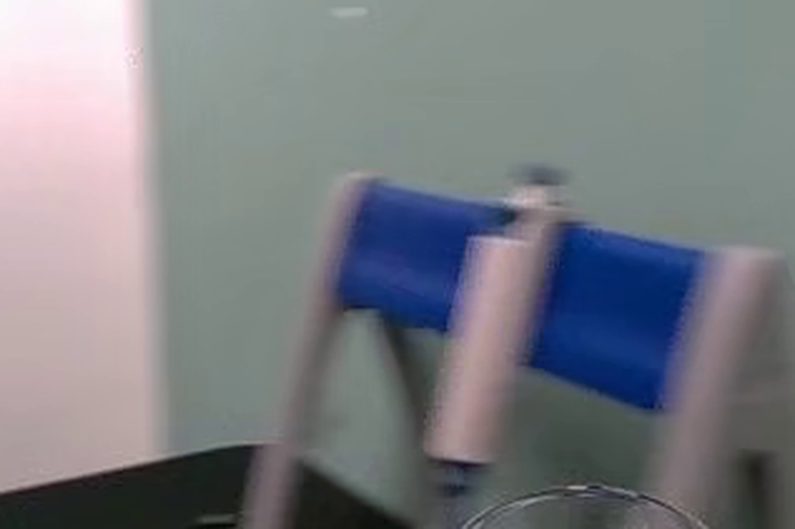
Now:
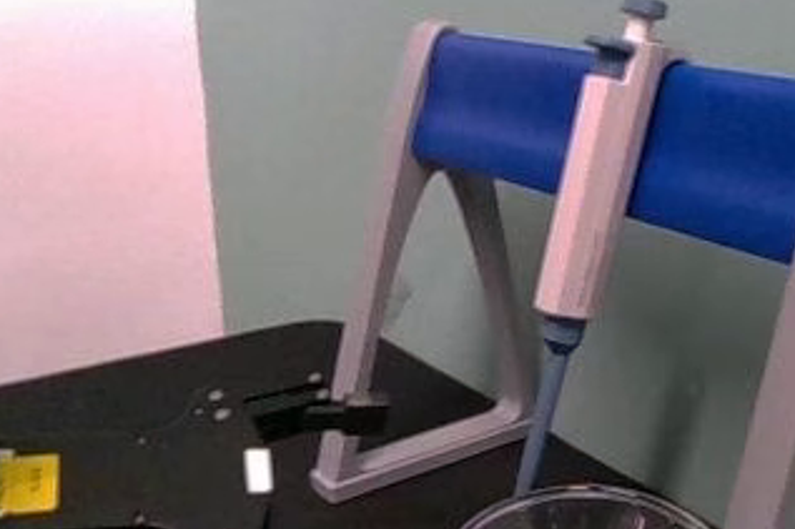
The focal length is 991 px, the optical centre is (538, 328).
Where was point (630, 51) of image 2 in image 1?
[519, 214]
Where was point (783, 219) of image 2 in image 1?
[665, 375]
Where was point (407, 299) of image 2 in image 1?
[335, 429]
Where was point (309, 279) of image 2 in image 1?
[243, 405]
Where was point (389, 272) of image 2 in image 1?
[309, 408]
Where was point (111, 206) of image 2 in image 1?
[49, 329]
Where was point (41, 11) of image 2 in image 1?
out of view
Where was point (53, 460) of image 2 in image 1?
out of view
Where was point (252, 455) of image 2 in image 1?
out of view
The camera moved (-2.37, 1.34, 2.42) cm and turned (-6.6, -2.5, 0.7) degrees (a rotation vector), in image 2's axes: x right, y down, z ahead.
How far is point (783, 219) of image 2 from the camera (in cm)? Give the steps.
Match in image 1: (665, 375)
Lens distortion: small
Corrected for the turn = (665, 375) rotated by (6.6, 2.5, -0.7) degrees = (709, 259)
Shift in x = 709 - 783 = -74 px
Pixels from centre = 709 - 538 = 171 px
Depth = (focal length * move right - pixels from centre * move ahead) / shift = (991 * (-2.37) - 171 * 2.42) / (-74) = (-2348.67 - 413.82) / (-74) = -2762.49 / (-74) = 37.3 cm
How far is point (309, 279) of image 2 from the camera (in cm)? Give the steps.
Match in image 1: (243, 405)
Lens distortion: small
Corrected for the turn = (243, 405) rotated by (6.6, 2.5, -0.7) degrees = (290, 294)
Shift in x = 290 - 309 = -19 px
Pixels from centre = 290 - 538 = -248 px
Depth = (focal length * move right - pixels from centre * move ahead) / shift = (991 * (-2.37) - (-248) * 2.42) / (-19) = (-2348.67 - (-600.16)) / (-19) = -1748.51 / (-19) = 92.0 cm
